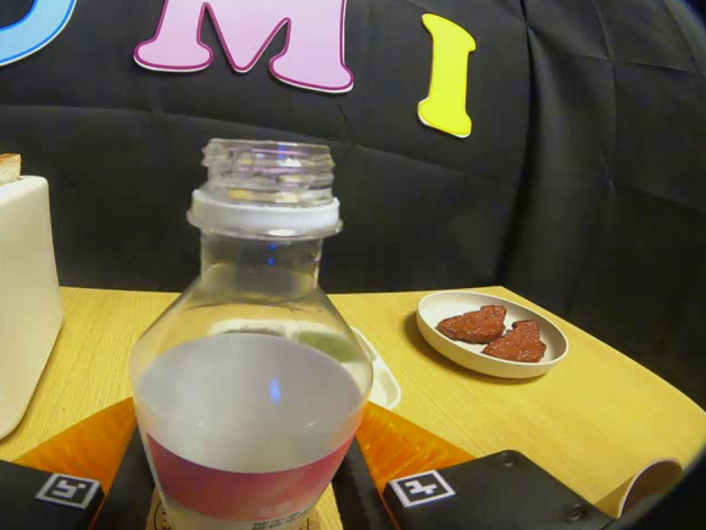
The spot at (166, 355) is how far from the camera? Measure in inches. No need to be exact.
Around 3 inches.
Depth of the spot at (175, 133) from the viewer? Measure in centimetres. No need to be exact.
The spot at (175, 133) sits about 42 centimetres away.
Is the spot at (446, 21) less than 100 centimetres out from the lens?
Yes.
